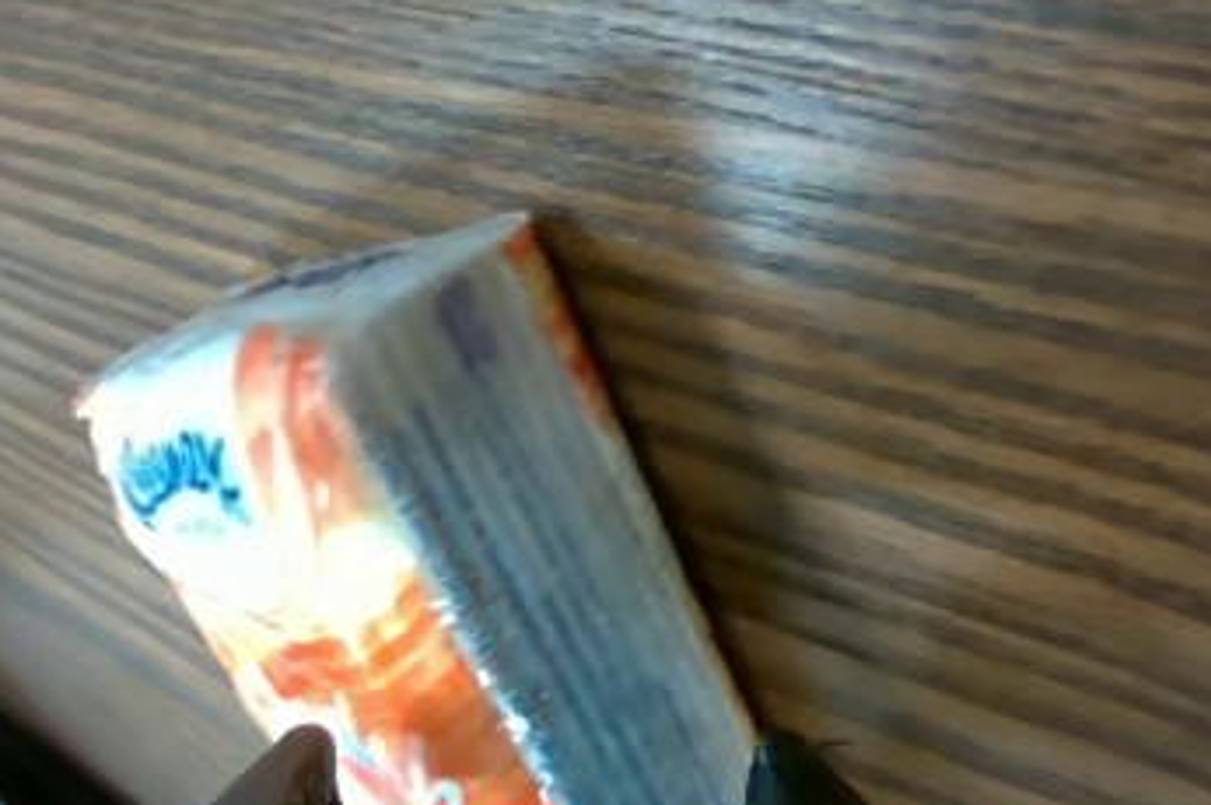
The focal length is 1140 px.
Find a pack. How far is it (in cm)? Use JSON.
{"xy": [432, 614], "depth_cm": 8.7}
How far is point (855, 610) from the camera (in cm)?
9.6
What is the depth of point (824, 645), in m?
0.101
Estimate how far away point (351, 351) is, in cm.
8.2
